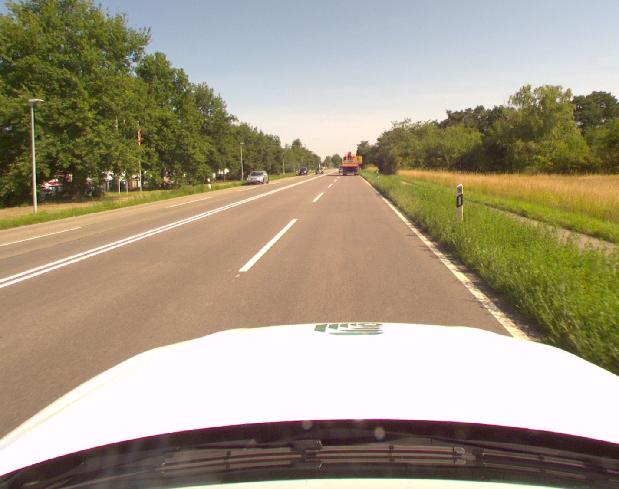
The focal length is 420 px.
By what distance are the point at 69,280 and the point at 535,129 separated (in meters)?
48.5

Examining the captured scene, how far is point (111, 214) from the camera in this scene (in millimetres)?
17375

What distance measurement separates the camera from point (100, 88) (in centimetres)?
2868

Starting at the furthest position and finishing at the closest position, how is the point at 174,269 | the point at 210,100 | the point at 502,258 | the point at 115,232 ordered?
the point at 210,100 → the point at 115,232 → the point at 174,269 → the point at 502,258

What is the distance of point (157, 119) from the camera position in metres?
34.6

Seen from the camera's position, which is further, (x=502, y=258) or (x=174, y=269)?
(x=174, y=269)

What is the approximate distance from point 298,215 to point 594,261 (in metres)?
9.14

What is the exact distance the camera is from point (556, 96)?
43133 millimetres

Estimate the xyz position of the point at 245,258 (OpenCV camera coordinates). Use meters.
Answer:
(-1.06, 0.19, 7.37)

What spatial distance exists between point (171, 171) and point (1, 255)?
1488 inches

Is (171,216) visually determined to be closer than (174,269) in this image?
No

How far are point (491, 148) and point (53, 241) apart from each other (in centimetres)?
4676

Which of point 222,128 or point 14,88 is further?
point 222,128

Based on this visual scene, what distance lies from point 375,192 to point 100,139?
18.9 meters

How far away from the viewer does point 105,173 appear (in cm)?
2964

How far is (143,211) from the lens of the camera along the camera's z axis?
17915 mm

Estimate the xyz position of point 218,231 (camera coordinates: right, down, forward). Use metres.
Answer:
(-2.16, -0.34, 10.44)

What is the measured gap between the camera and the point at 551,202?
12938mm

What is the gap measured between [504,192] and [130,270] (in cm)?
1508

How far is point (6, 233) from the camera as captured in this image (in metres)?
13.7

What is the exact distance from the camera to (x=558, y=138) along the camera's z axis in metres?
43.3

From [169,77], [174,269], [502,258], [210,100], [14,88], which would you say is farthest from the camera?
[210,100]

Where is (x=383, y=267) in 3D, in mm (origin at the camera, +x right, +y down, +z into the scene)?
(1128, 326, 6428)
